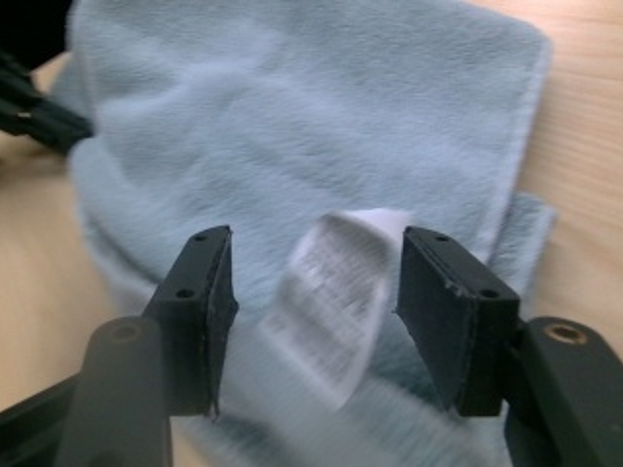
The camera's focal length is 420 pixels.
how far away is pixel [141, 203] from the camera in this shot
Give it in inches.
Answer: Close to 8.8 inches.
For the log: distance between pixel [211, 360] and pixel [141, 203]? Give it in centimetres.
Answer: I'd say 17.0 centimetres.
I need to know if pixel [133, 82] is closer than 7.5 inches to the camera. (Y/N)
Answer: N
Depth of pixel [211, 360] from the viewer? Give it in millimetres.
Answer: Close to 76 millimetres.
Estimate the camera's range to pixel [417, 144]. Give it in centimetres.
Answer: Depth: 20.6 centimetres.
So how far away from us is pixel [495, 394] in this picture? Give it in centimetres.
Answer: About 7.6 centimetres from the camera.
